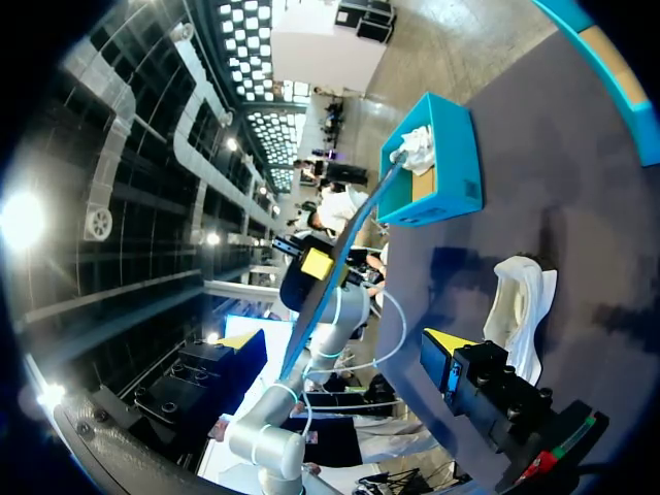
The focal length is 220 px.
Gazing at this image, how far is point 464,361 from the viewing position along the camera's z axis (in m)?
0.07

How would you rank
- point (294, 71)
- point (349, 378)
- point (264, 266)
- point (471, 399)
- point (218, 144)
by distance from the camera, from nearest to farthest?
1. point (471, 399)
2. point (349, 378)
3. point (294, 71)
4. point (218, 144)
5. point (264, 266)

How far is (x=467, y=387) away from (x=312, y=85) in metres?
6.85

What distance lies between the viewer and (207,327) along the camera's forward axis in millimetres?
5775

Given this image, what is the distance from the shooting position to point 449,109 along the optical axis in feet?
1.38

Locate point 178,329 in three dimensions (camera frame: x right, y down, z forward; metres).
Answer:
(-4.688, 2.145, 4.540)

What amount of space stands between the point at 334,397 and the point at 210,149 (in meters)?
6.82

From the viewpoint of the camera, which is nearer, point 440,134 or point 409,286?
point 440,134

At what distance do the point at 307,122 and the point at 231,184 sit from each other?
3.33 meters

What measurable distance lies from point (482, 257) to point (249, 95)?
25.801ft

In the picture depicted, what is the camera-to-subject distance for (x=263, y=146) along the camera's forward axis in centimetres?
685.6

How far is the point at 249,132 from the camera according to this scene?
21.094 ft

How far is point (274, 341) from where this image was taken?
1779 millimetres

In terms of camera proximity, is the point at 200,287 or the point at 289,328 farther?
the point at 200,287

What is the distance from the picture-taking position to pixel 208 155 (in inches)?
196.03

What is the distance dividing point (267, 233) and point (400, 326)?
7310 millimetres

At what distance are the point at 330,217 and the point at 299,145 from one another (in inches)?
218.06

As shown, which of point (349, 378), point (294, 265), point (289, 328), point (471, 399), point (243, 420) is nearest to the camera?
point (471, 399)

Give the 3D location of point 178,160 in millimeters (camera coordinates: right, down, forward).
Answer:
(-4032, -2269, 3771)

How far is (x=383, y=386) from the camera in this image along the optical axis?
7.465 feet

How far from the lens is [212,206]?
19.118ft

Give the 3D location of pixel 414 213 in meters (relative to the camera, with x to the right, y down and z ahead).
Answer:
(0.194, -0.111, 0.581)

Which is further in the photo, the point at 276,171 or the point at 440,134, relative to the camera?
the point at 276,171
